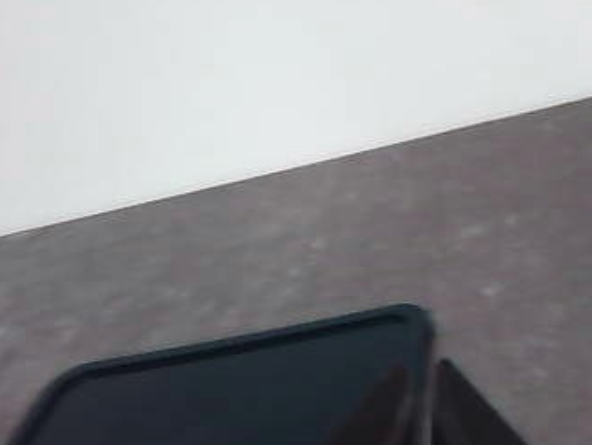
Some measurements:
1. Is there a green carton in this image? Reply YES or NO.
NO
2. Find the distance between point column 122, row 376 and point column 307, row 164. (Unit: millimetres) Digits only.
299
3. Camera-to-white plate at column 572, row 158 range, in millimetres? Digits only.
not found
